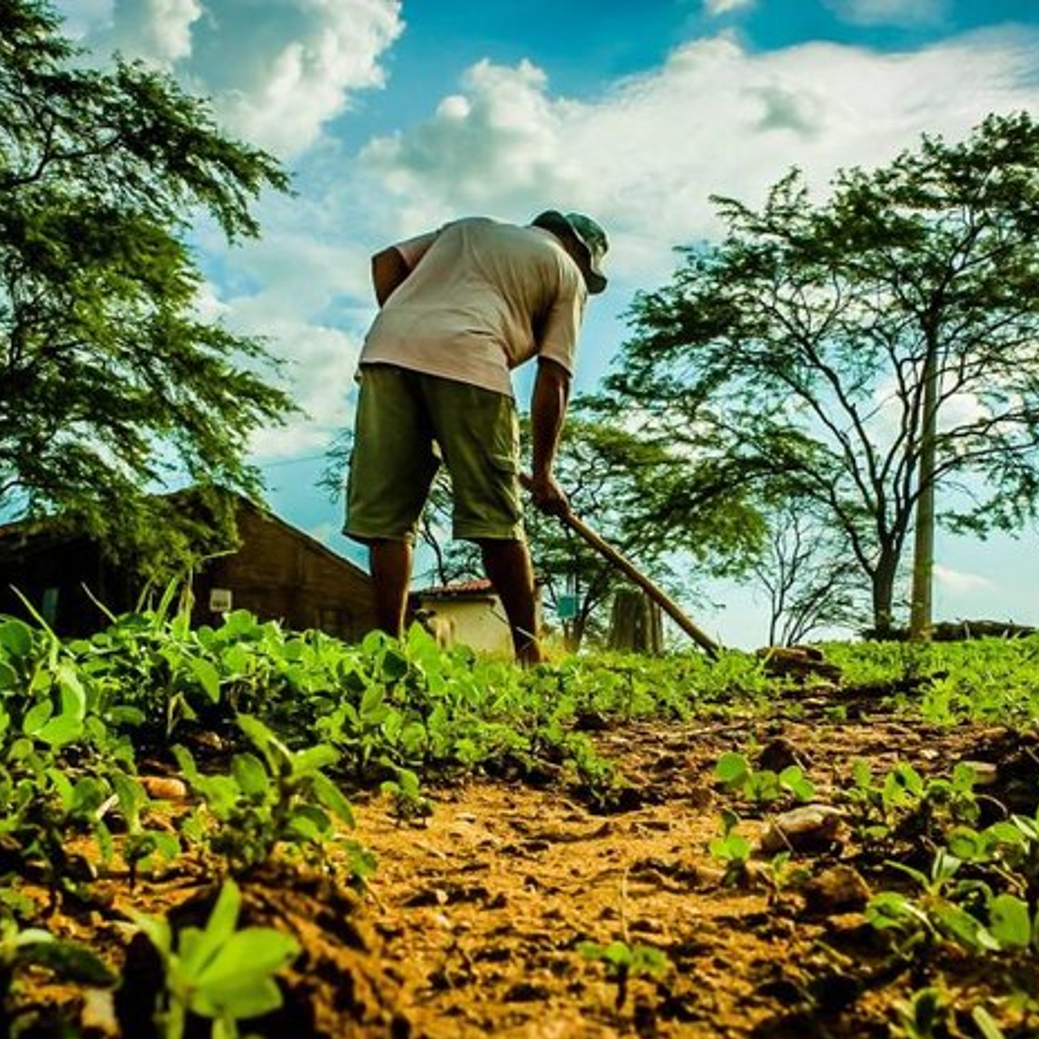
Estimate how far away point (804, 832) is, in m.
1.722
